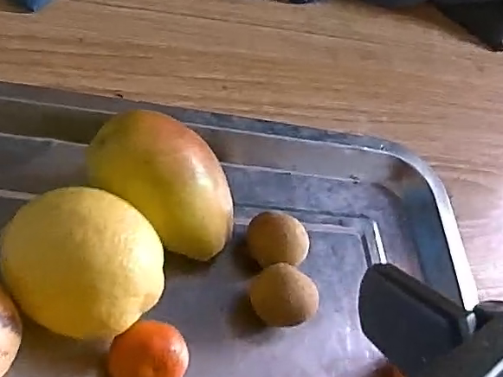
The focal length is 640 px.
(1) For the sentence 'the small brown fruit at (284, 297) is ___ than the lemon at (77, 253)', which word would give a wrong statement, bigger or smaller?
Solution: Bigger.
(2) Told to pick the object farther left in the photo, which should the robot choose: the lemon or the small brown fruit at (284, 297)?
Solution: The lemon.
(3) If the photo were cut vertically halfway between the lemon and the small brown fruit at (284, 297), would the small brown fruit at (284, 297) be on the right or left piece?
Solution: Right.
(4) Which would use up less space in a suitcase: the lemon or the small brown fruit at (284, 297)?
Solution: The small brown fruit.
